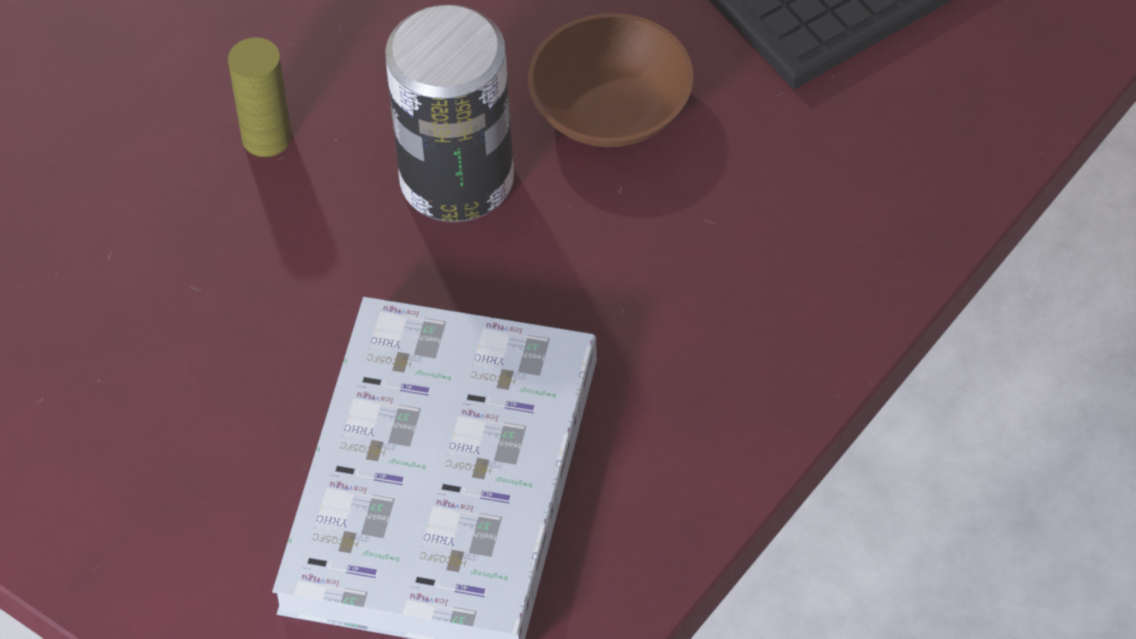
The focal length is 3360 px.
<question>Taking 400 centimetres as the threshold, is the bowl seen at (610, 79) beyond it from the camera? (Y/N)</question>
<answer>N</answer>
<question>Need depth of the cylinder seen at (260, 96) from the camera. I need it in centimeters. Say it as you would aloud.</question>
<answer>one hundred ninety-two centimetres</answer>
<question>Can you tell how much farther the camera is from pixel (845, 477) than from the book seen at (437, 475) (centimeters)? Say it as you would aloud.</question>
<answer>ninety centimetres</answer>
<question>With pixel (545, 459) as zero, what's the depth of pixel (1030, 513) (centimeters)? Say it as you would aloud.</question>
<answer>eighty-seven centimetres</answer>
